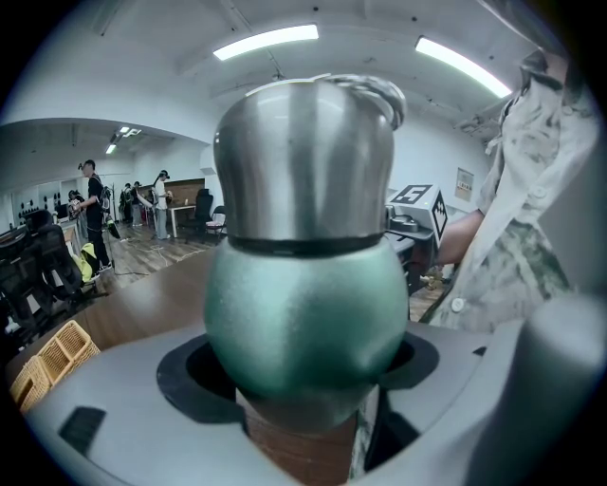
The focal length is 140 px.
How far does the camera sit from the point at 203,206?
3.022 m

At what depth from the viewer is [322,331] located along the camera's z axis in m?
0.058

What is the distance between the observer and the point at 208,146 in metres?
2.519

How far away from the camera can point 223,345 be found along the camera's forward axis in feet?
0.212

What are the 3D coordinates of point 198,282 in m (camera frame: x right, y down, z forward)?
(-0.401, 0.150, 0.472)

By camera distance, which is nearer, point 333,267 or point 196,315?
point 333,267

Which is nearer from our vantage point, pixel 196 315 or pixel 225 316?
pixel 225 316

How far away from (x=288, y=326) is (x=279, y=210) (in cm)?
5.2

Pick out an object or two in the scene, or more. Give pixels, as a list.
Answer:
- steel lid [303, 160]

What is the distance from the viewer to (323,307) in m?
0.059

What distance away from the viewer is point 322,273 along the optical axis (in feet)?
0.198

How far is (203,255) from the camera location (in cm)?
68.6

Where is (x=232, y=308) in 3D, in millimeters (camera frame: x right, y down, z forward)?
(-34, 32, 62)

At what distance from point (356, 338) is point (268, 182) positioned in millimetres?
83

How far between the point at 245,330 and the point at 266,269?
3.3cm

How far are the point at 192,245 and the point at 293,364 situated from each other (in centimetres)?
371.6

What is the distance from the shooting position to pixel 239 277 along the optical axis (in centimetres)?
6.3
